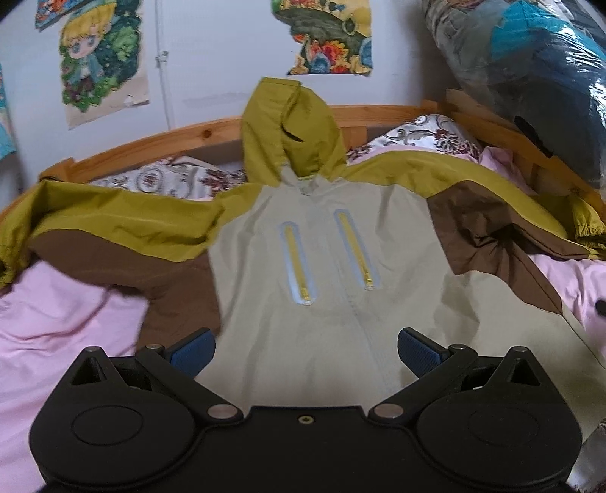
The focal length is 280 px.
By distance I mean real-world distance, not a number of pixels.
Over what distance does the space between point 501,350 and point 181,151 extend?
69.4 cm

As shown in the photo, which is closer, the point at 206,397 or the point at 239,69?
the point at 206,397

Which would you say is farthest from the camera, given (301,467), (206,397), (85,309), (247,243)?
(247,243)

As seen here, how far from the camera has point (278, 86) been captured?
1.756 ft

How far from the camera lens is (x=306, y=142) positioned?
537mm

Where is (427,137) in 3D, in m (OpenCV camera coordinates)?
(0.268, -0.273, 0.545)

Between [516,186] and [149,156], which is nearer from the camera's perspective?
[516,186]

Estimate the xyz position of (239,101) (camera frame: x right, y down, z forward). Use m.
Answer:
(-0.163, -0.392, 0.604)

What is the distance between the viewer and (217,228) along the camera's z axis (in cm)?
44.7

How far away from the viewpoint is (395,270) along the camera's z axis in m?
0.396

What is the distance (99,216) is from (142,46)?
1.524 ft

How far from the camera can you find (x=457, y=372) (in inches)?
2.88

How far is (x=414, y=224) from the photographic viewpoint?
1.433 ft

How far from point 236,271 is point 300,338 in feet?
0.441

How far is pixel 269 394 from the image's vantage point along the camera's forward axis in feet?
0.823

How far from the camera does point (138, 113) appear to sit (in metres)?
0.543

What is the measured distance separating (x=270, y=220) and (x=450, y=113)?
589 millimetres

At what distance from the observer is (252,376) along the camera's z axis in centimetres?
26.9

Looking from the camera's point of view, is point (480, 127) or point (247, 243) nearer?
point (247, 243)

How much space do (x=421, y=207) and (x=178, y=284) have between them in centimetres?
39.6

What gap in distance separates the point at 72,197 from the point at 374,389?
19.70 inches

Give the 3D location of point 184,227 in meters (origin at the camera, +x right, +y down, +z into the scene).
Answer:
(-0.197, -0.054, 0.427)

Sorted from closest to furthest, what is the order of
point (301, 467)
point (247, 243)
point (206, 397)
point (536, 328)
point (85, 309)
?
point (301, 467) < point (206, 397) < point (536, 328) < point (85, 309) < point (247, 243)
